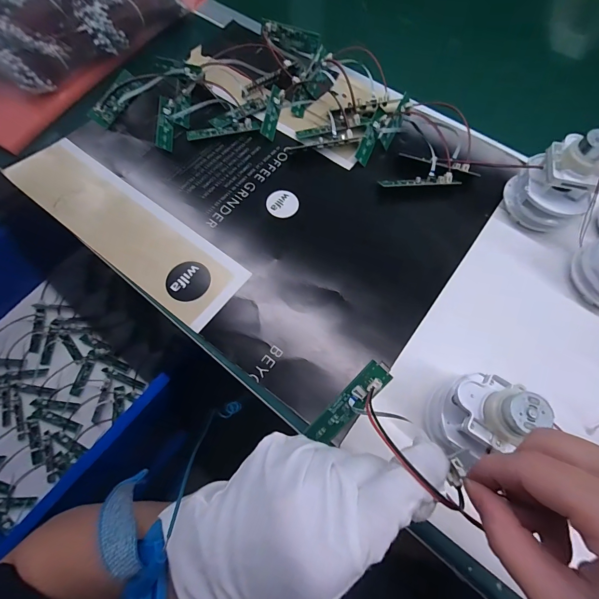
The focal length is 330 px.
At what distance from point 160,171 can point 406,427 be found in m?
0.359

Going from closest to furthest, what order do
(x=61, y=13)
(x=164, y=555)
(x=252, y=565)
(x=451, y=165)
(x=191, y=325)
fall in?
(x=252, y=565), (x=164, y=555), (x=191, y=325), (x=451, y=165), (x=61, y=13)

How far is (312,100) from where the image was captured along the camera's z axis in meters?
0.414

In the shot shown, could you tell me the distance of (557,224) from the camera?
329mm

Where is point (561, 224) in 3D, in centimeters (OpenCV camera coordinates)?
(25.9, -7.4, 32.8)

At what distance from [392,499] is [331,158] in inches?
13.25

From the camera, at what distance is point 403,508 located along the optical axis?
139 millimetres

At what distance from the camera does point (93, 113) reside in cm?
39.4

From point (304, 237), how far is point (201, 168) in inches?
5.71

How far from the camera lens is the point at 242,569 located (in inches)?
5.69

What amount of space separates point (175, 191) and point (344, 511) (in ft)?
1.116

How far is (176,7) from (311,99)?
246 millimetres

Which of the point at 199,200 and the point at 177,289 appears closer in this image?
the point at 177,289

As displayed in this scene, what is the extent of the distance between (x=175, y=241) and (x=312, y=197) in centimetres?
15.0

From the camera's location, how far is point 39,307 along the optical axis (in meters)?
0.651

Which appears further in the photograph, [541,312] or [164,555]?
[541,312]

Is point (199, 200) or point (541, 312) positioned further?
point (199, 200)

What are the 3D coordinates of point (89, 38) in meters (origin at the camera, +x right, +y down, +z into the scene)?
(-0.255, -0.318, 0.403)

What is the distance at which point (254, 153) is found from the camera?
0.383 m

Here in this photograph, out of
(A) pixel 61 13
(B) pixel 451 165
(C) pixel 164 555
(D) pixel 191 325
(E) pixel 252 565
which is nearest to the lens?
(E) pixel 252 565

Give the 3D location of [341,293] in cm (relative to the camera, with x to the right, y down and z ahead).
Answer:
(4.0, -0.5, 31.6)

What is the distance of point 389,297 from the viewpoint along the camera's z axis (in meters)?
0.315

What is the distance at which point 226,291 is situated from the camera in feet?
1.033
